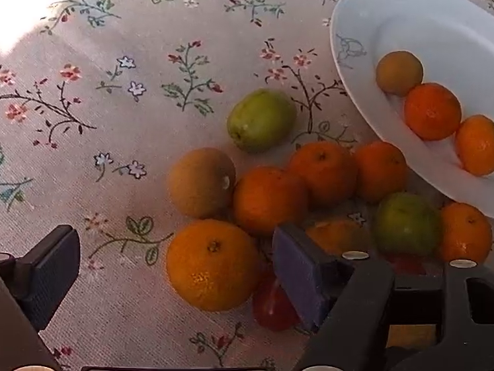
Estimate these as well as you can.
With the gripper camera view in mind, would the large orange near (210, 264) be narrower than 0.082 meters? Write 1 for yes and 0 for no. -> 1
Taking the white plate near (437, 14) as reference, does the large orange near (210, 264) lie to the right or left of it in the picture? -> left
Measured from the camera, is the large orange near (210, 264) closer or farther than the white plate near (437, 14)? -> closer
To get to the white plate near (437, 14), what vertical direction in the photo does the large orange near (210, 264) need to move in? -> up
